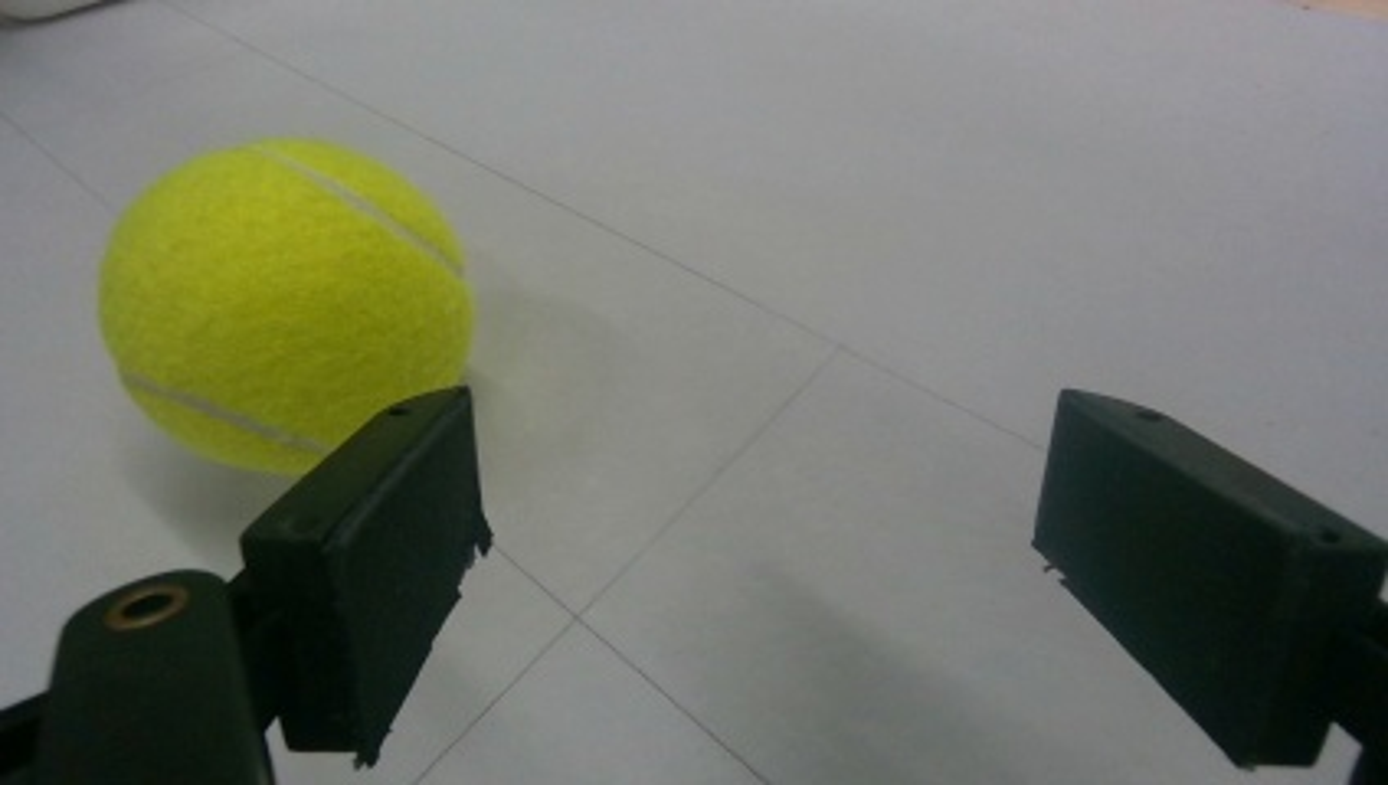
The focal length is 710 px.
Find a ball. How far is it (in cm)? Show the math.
Location: (283, 302)
Edge pixels: (124, 387), (432, 207)
Size in the image = √((432 − 124)² + (387 − 207)²) = 357 px
Real size ≈ 6.2 cm
Distance = focal length × real size / size in the image = 710 × 6.2 / 357 = 12.3 cm
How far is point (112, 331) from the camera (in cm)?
12.1
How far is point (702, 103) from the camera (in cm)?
26.8
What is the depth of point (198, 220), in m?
0.119
